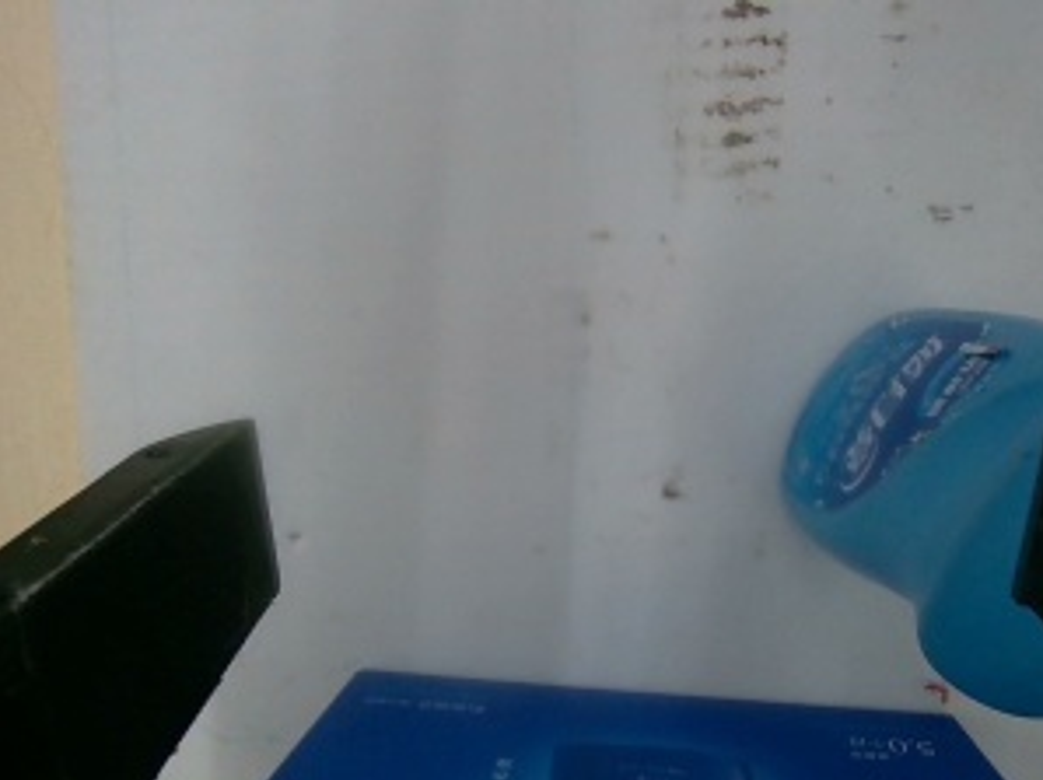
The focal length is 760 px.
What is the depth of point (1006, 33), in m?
0.27
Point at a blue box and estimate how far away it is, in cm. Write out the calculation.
Position in the image: (439, 757)
Edge pixels: (292, 755), (978, 755)
Apparent span = 978 - 292 = 686 px
True span: about 24.2 cm
Distance = focal length * true span / apparent span = 760 * 24.2 / 686 = 26.8 cm
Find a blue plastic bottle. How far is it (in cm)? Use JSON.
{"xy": [939, 393], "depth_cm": 19.0}
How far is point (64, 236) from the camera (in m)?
0.30
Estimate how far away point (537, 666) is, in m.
0.31
